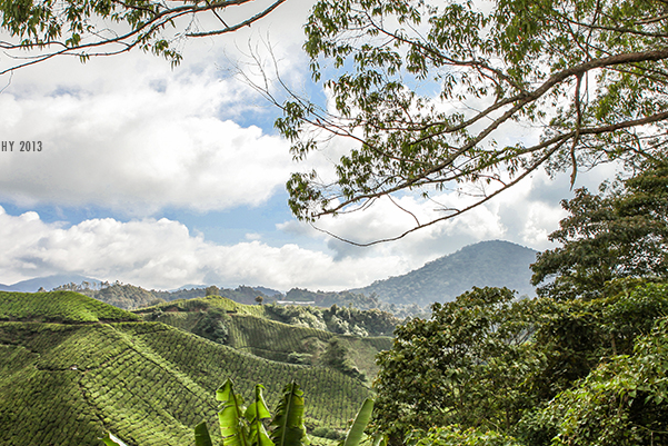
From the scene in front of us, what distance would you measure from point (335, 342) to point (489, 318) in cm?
4319

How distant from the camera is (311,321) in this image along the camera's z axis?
71325 mm

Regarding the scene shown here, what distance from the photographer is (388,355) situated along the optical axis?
25.2 ft

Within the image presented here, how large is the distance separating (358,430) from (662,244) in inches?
599

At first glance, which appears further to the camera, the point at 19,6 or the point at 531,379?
the point at 531,379

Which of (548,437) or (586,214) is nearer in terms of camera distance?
(548,437)

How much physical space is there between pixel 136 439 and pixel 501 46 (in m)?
31.7

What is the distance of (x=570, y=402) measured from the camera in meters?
4.54

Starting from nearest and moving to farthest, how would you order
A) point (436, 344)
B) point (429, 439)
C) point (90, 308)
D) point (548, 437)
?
point (429, 439)
point (548, 437)
point (436, 344)
point (90, 308)

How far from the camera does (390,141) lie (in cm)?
617

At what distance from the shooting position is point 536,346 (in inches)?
327

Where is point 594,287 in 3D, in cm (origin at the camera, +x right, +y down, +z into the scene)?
(944, 232, 1579)

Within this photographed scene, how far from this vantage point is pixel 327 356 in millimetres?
47930

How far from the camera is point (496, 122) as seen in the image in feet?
16.3

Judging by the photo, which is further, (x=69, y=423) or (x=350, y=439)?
(x=69, y=423)

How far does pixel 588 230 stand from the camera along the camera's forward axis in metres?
16.7

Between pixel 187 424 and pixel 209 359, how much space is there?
36.2ft

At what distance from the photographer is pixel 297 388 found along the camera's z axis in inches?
210

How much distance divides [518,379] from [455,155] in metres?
4.74

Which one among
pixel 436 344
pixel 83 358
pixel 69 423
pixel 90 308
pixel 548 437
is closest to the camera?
pixel 548 437

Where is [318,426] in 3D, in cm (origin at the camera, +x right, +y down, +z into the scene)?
(-133, 1650, 3492)

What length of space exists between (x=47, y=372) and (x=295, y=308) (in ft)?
144

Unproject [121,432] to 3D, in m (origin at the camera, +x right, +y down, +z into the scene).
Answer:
(-14.51, 14.21, 28.77)
